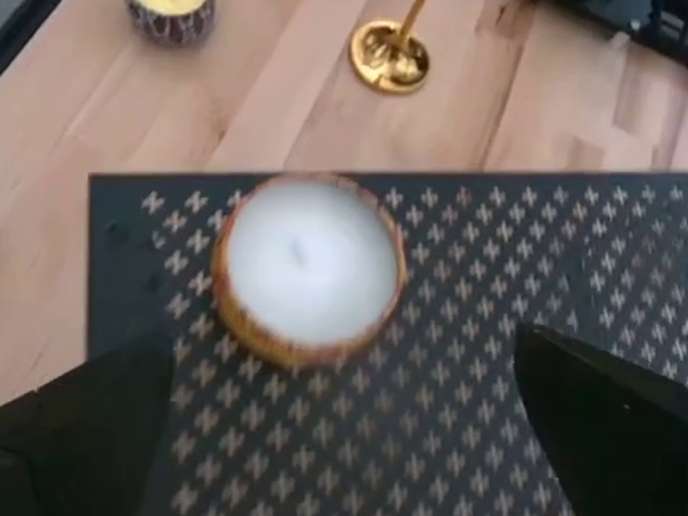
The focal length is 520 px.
Which is closest to the camera between point 469,195 and the gold tin at 308,271? -> the gold tin at 308,271
How far back from the lens is point 324,362? -> 18.9 cm
Is distance camera to point 26,64 smaller than 20 cm? (yes/no) -> no
Of point 357,438 and point 233,271, which is a longer way from the camera? -> point 357,438
